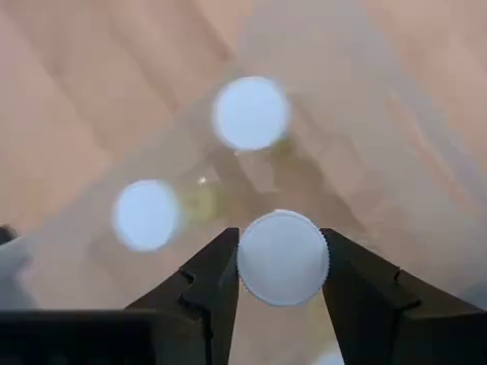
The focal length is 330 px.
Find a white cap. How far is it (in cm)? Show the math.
Pixel: (252, 112)
Opposite edges: (213, 113), (290, 113)
Size in pixels = 290 - 213 = 77 px
True size ~ 2.7 cm
Distance = focal length * true size / size in pixels = 330 * 2.7 / 77 = 11.6 cm
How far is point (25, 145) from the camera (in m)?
0.20
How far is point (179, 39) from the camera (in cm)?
18.6
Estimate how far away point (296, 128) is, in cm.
17.8
